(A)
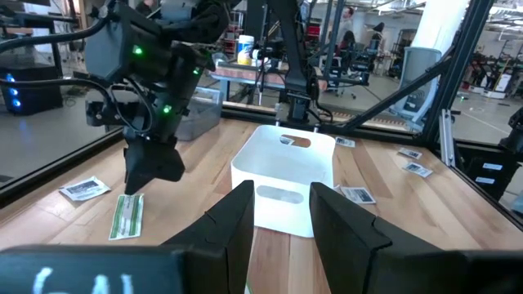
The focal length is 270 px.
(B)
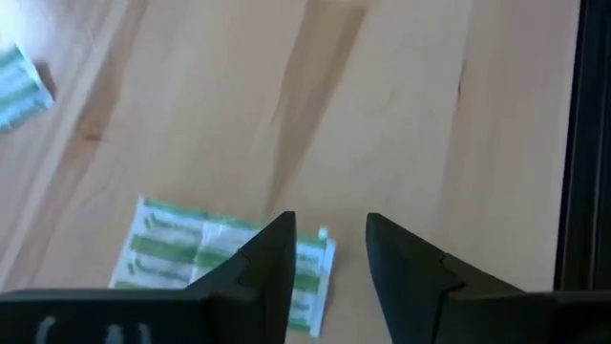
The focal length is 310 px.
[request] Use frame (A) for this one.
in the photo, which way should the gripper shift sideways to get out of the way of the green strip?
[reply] right
